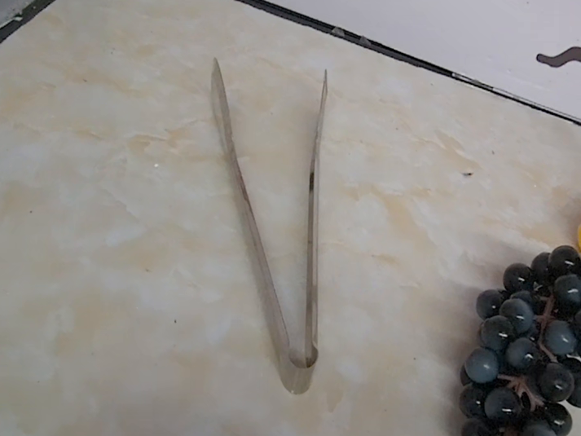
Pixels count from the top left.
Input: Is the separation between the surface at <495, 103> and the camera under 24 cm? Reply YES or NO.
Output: NO.
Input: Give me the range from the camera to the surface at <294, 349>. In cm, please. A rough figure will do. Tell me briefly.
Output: Measured from the camera, the surface at <294, 349> is 30 cm away.
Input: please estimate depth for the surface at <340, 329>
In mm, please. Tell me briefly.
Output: The z-distance from the camera to the surface at <340, 329> is 313 mm.
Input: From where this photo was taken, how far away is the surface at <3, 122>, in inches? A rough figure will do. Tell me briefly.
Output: The depth of the surface at <3, 122> is 15 in.
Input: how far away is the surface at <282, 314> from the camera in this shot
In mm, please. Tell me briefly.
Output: The surface at <282, 314> has a depth from the camera of 314 mm.
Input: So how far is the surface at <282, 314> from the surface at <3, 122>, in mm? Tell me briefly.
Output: The surface at <3, 122> lies at a distance from the surface at <282, 314> of about 222 mm.
